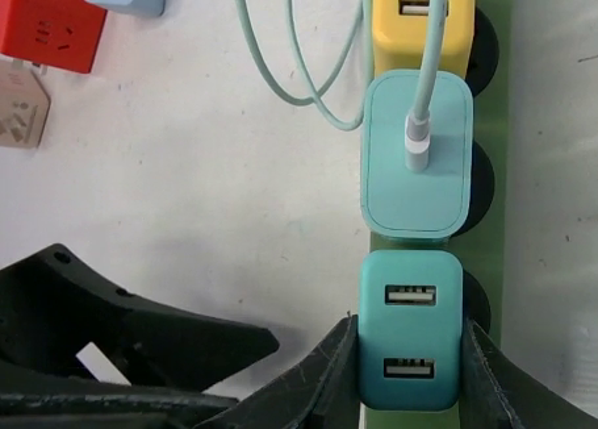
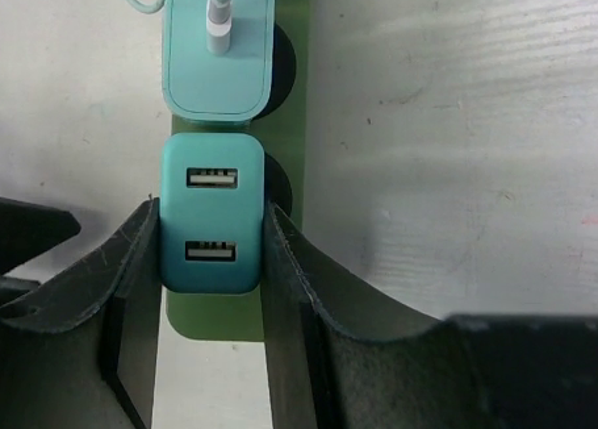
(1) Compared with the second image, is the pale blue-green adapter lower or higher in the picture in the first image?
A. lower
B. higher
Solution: A
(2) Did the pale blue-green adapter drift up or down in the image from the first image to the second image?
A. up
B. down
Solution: A
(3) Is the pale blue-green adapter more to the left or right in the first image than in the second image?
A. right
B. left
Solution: A
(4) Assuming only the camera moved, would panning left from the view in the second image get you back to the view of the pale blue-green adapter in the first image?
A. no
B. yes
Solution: B
